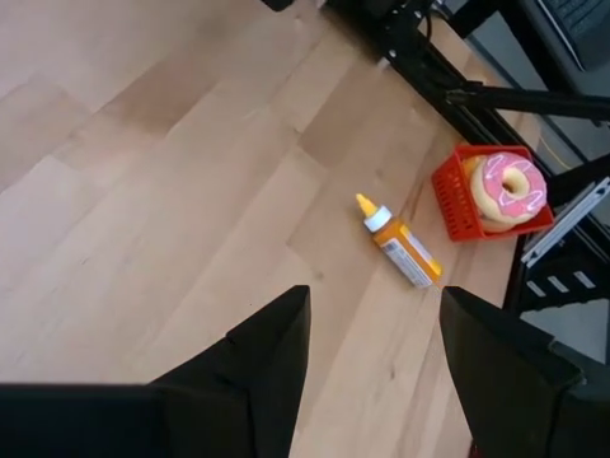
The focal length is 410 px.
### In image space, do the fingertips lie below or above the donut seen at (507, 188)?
below

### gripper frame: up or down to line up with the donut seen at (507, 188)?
down

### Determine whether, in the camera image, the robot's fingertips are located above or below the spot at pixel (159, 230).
below

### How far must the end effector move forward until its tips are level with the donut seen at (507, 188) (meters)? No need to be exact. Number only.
0.35

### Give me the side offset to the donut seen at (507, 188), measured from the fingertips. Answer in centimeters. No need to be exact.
right by 18

